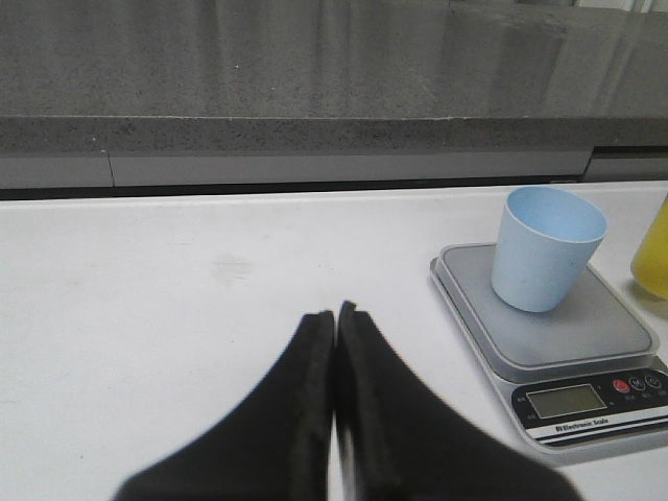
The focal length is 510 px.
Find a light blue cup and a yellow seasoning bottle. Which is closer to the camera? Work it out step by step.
Light blue cup: pixel (544, 277), depth ≈ 38.6 cm
Yellow seasoning bottle: pixel (650, 261), depth ≈ 44.8 cm
Comparison: 38.6 < 44.8
Answer: light blue cup
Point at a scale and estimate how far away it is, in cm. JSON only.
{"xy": [576, 373], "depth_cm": 38.4}
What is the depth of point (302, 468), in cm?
6.1
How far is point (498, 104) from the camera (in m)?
0.623
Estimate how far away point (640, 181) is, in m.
0.709
